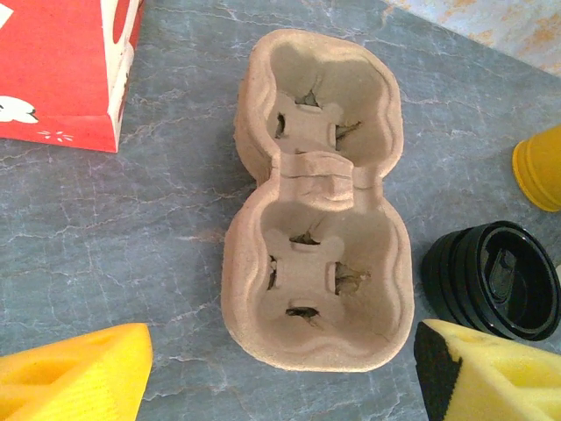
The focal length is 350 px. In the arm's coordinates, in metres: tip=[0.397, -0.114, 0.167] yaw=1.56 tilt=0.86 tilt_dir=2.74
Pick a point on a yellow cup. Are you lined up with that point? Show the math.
Yellow cup: at (536, 157)
Where the gripper would land if it went straight down: (191, 332)
Offset right in the picture ≈ 0.358 m
Offset up in the picture ≈ 0.178 m
Picture right, in the arm's axes = (cos(yaw), sin(yaw)) = (cos(1.56), sin(1.56)) = (0.011, 1.000)
Picture up, in the arm's axes = (-sin(yaw), cos(yaw)) = (-1.000, 0.011)
Move = offset right · picture right + offset up · picture up = 0.358 · (0.011, 1.000) + 0.178 · (-1.000, 0.011) = (-0.174, 0.360) m
Target = tip + move = (0.397, -0.114) + (-0.174, 0.360) = (0.223, 0.246) m
Distance to move = √((-0.174)² + 0.360²) = 0.400 m
Lined up (within 0.02 m)? 0.400 ≥ 0.02, so no
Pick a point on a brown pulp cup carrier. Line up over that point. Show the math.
Brown pulp cup carrier: at (318, 285)
Where the gripper would land if it went straight down: (191, 332)
Offset right in the picture ≈ 0.076 m
Offset up in the picture ≈ 0.029 m
Picture right, in the arm's axes = (cos(yaw), sin(yaw)) = (cos(1.56), sin(1.56)) = (0.011, 1.000)
Picture up, in the arm's axes = (-sin(yaw), cos(yaw)) = (-1.000, 0.011)
Move = offset right · picture right + offset up · picture up = 0.076 · (0.011, 1.000) + 0.029 · (-1.000, 0.011) = (-0.028, 0.076) m
Target = tip + move = (0.397, -0.114) + (-0.028, 0.076) = (0.369, -0.038) m
Distance to move = √((-0.028)² + 0.076²) = 0.081 m
Lined up before the move (within 0.02 m)? 0.081 ≥ 0.02, so no
